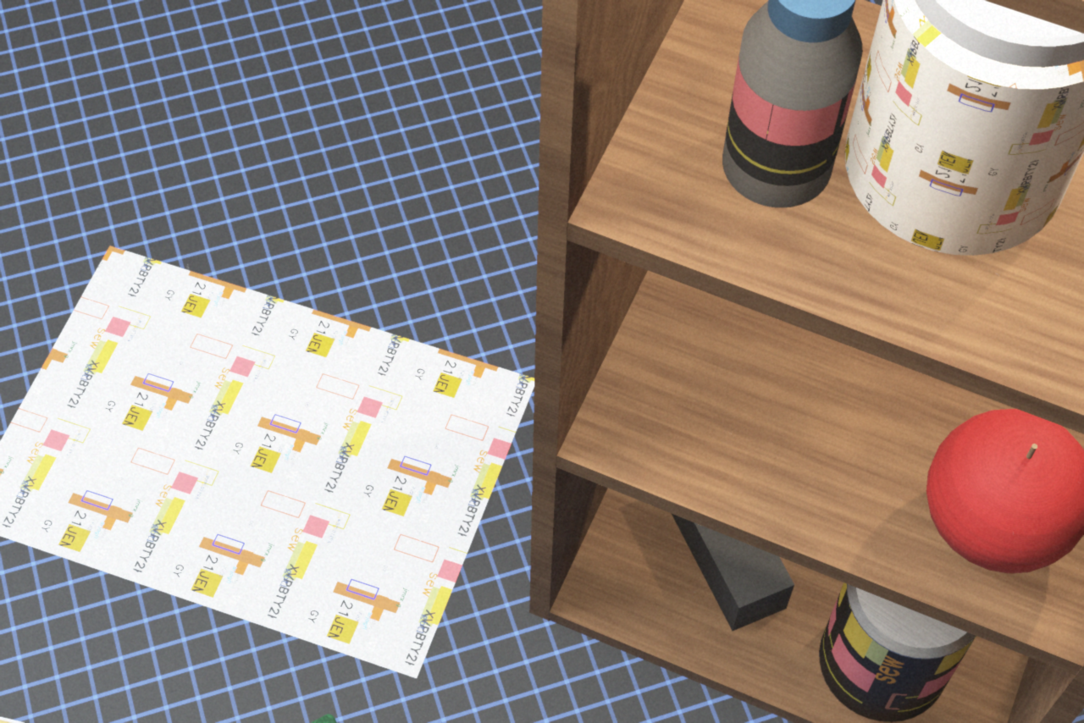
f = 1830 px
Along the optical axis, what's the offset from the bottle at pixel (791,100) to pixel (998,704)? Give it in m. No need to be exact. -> 0.38 meters
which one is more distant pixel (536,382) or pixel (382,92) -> pixel (382,92)
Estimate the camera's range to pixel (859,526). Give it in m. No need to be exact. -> 0.87 meters
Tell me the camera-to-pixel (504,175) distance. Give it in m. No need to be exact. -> 1.23 meters
